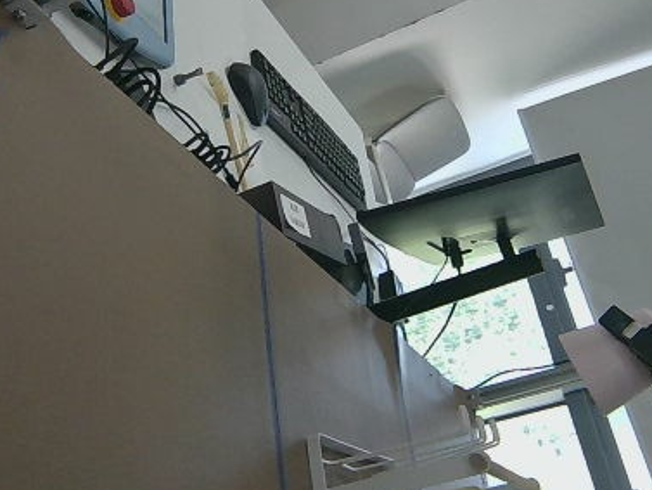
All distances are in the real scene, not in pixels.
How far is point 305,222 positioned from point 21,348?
0.54m

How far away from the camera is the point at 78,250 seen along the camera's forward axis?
0.57 metres

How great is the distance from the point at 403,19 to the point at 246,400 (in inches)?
77.62

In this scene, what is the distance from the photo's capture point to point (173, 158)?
2.410 feet

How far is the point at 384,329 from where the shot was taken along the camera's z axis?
3.471ft

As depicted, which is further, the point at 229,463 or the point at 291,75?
the point at 291,75

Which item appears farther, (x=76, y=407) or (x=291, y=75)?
(x=291, y=75)

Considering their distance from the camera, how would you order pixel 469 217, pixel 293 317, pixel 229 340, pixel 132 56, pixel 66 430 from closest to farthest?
pixel 66 430, pixel 229 340, pixel 293 317, pixel 132 56, pixel 469 217

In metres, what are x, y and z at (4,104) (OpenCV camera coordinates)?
(-0.227, -0.098, 0.552)

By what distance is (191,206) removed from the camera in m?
0.73

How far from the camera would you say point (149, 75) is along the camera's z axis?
990 millimetres

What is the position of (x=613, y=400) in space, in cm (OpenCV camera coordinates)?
(29.9, 16.1, 86.7)

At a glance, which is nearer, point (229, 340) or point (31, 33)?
point (31, 33)

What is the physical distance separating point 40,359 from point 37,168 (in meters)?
0.14

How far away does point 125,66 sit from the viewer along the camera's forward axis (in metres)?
0.91

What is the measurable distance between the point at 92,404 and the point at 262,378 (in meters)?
0.23

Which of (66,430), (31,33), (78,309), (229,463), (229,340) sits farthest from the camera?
(229,340)

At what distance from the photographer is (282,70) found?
137.8cm

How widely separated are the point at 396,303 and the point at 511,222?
0.26m

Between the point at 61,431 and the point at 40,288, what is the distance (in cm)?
9.4

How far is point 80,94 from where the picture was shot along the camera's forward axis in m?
0.64

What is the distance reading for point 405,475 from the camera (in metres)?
0.81

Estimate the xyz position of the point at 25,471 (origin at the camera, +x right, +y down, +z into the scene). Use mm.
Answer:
(-172, 129, 462)
